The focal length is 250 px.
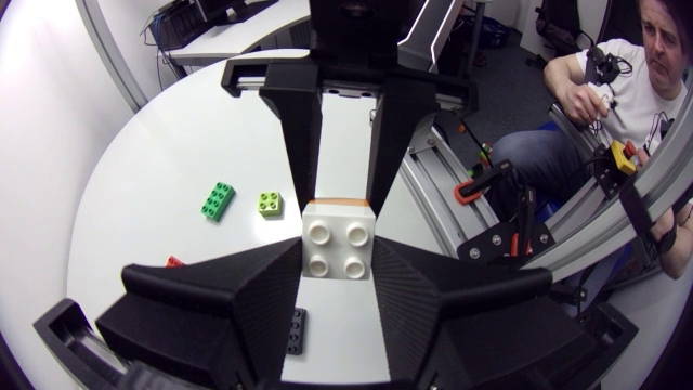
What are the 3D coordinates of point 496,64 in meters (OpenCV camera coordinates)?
(1.561, -1.078, 1.821)

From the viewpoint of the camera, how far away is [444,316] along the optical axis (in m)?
0.036

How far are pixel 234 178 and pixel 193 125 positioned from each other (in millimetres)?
241

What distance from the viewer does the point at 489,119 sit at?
1411 millimetres

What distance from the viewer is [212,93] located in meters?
0.599

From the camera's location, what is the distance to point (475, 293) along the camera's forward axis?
36 mm

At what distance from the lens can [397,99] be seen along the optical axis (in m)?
0.119

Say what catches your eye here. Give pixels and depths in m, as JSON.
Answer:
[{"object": "white plastic duplo brick", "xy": [338, 235], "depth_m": 0.103}]

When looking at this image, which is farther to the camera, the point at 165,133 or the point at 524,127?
the point at 524,127

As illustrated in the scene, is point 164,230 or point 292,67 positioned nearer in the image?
point 292,67

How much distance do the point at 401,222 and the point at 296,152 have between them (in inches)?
10.15

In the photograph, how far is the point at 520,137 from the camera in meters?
0.568

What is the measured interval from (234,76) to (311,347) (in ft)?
0.991

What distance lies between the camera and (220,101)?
1.867 ft

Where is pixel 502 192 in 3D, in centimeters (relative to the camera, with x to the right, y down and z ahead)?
(52.3, 5.0, 63.6)

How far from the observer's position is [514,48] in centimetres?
205.7

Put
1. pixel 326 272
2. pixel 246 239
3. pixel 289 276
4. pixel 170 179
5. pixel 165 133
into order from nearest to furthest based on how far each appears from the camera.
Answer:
pixel 289 276
pixel 326 272
pixel 246 239
pixel 170 179
pixel 165 133

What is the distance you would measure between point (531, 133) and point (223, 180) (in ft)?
2.697
